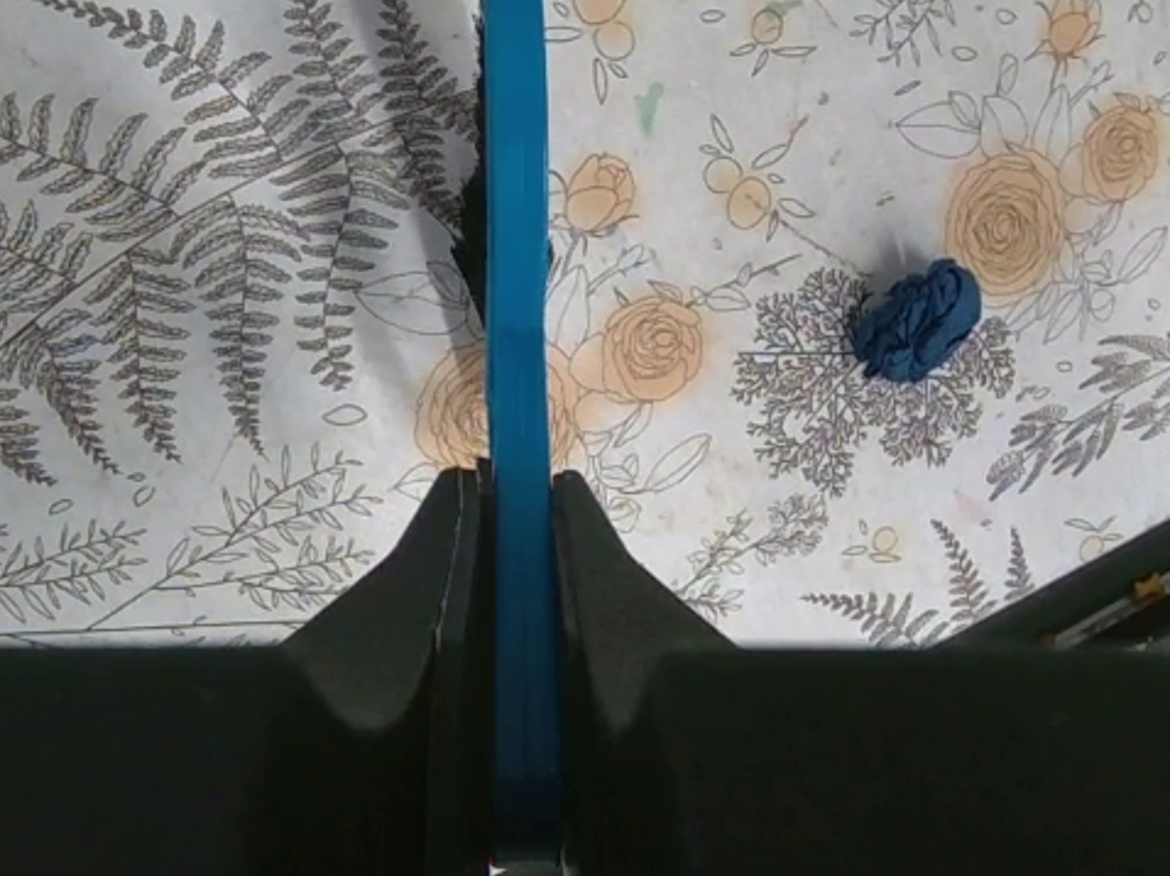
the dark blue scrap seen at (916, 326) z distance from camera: 10.3 in.
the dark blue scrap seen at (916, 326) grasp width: 0.9 in.
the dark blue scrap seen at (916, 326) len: 1.4 in.
